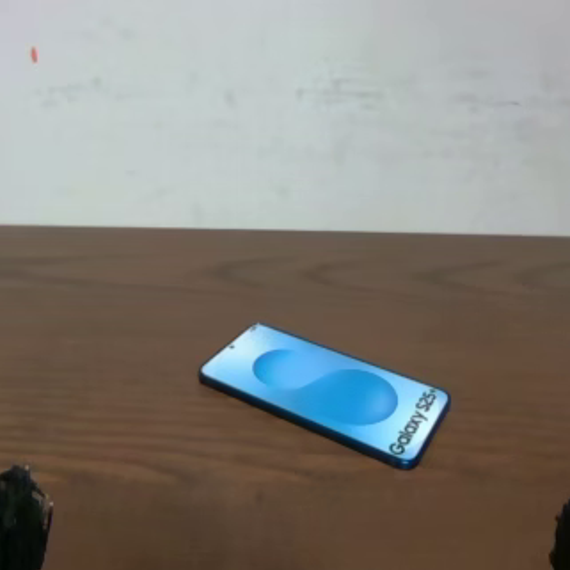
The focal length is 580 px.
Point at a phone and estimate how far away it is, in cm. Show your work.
Position in the image: (368, 407)
Opposite edges: (226, 346), (432, 434)
Size in pixels = sqrt((432 - 226)^2 + (434 - 346)^2) = 224 px
Real size ≈ 15.5 cm
Distance = focal length * real size / size in pixels = 580 * 15.5 / 224 = 40.1 cm
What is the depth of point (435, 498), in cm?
31.8
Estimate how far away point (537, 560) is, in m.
0.29
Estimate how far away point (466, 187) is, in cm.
61.1
